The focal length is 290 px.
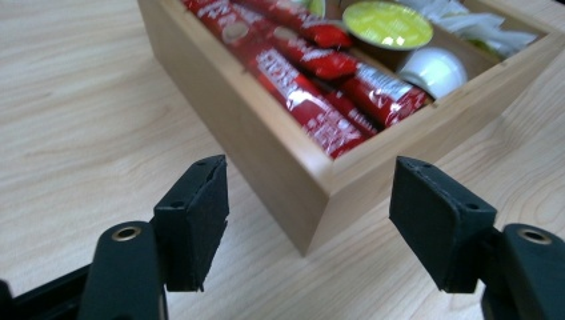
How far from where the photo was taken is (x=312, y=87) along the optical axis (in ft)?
0.48

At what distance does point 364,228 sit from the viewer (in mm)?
184

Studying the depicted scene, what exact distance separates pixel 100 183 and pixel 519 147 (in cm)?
31.9

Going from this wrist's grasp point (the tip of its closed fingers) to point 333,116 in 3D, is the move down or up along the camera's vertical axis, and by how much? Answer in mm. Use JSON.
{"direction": "up", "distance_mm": 28}

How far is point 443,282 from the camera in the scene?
7.1 centimetres

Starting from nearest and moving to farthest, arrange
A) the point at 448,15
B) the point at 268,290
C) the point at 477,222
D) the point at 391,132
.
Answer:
1. the point at 477,222
2. the point at 391,132
3. the point at 268,290
4. the point at 448,15

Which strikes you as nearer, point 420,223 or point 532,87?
point 420,223

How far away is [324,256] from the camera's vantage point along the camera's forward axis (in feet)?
0.56

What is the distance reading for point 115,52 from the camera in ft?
0.87

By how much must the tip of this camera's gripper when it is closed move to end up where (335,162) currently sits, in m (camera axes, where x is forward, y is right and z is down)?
(0.006, 0.012, -0.007)

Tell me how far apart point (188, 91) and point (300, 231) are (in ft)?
0.45

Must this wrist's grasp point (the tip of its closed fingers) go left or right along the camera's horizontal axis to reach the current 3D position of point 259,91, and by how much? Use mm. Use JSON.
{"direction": "left", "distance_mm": 21}

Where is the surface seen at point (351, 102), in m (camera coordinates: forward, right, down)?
(0.160, 0.038, -0.032)

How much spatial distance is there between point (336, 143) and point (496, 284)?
3.20 inches

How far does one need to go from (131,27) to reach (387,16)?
0.830 feet

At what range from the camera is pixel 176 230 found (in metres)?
0.06

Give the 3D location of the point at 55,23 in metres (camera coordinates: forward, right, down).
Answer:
(0.286, -0.227, -0.136)

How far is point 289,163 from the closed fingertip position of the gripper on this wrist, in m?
0.02

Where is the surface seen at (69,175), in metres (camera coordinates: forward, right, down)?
(0.188, -0.139, 0.010)

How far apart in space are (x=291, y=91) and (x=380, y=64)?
2.47 inches

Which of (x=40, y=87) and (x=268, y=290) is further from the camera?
(x=40, y=87)

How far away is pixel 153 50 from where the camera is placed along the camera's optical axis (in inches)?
10.18

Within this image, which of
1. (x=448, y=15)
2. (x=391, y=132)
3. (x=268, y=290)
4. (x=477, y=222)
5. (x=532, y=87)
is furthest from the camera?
(x=532, y=87)

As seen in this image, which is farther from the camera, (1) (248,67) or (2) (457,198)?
(1) (248,67)

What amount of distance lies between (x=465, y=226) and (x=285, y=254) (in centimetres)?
11.9

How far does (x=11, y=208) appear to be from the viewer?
17.2 cm

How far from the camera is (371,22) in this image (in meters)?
0.17
